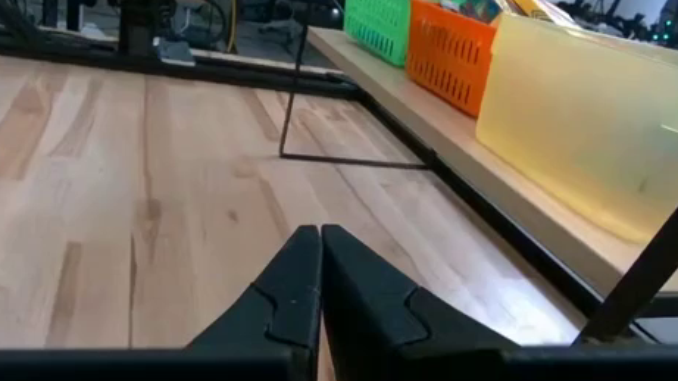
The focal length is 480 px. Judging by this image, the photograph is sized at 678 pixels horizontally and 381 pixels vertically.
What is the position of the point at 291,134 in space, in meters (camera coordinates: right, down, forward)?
(-0.062, -0.072, 0.612)

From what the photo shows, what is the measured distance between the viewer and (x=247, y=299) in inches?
2.77

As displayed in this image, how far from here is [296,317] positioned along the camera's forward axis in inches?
2.58

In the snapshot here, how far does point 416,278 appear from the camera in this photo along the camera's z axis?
404 mm

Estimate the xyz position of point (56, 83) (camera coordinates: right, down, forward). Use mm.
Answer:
(-354, -134, 558)

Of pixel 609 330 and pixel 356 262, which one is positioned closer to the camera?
pixel 356 262

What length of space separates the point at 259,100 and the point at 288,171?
21.9cm

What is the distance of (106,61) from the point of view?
64.6 centimetres

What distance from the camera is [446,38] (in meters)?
0.328

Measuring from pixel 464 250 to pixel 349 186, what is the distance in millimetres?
135

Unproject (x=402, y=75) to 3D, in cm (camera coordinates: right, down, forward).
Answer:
(4.9, -9.1, 38.3)

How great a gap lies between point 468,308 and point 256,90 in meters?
0.487

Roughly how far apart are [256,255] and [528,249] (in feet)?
0.931

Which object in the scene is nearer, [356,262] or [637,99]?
[356,262]

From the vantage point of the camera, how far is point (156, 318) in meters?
0.288

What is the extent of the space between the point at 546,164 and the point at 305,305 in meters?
0.195

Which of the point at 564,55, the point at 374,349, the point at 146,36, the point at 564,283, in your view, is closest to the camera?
the point at 374,349

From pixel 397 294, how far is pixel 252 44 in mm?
3738

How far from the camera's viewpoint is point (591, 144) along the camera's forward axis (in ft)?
0.689

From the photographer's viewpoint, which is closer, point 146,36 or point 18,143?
point 18,143

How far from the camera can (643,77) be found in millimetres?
191

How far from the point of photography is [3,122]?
43.9 cm

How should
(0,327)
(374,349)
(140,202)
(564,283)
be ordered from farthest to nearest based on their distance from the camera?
(564,283) → (140,202) → (0,327) → (374,349)
